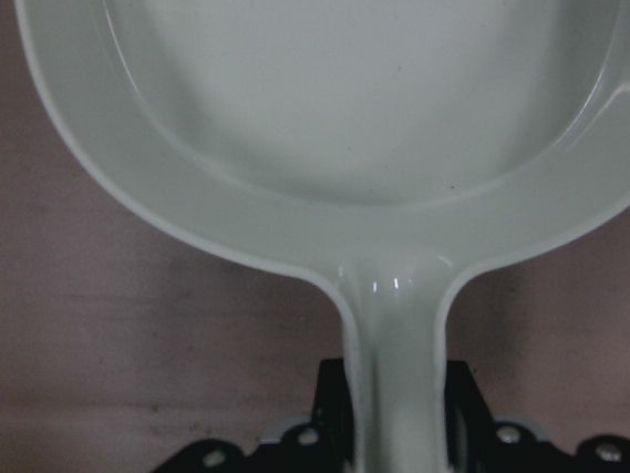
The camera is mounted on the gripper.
Q: How far forward until the jaws are level with the pan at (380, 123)? (in millimetres) Number only.
A: 58
Q: For the fingers to point straight at the pan, how much horizontal and vertical travel is needed? (in millimetres)
A: 2 left / 86 up
